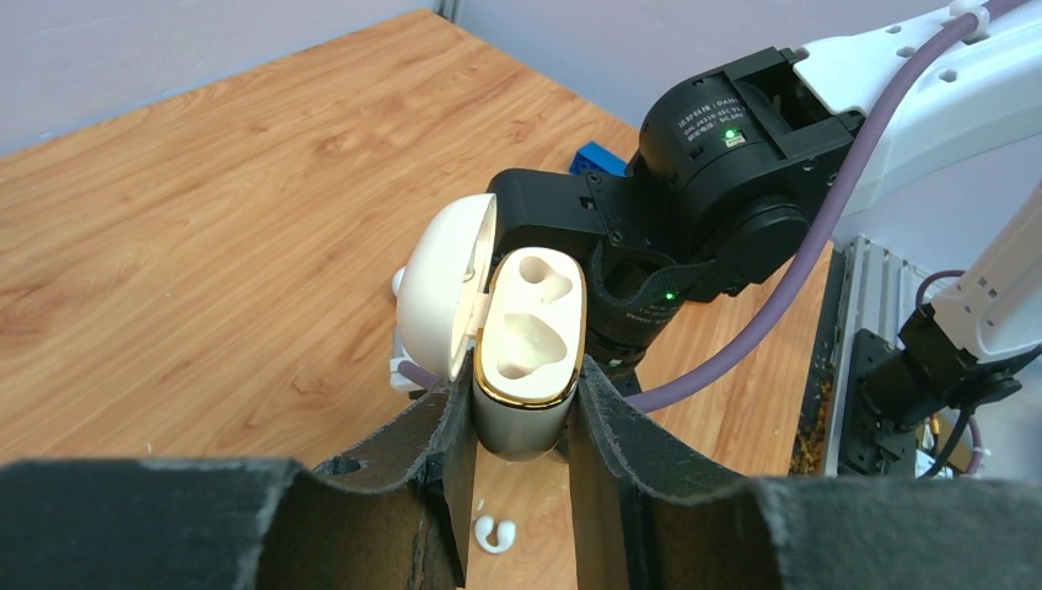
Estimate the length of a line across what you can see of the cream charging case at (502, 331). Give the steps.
True size ≈ 4.2 cm
Opposite edges: (411, 257), (574, 390)
Size in pixels = sqrt((574 - 411)^2 + (390 - 257)^2) = 210 px
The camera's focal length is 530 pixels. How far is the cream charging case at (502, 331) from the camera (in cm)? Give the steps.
Depth = focal length * true size / size in pixels = 530 * 4.2 / 210 = 10.6 cm
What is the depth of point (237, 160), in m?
0.516
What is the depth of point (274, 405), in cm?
37.9
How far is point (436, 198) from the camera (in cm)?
56.1
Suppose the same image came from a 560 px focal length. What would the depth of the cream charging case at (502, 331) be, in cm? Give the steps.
Depth = focal length * true size / size in pixels = 560 * 4.2 / 210 = 11.2 cm
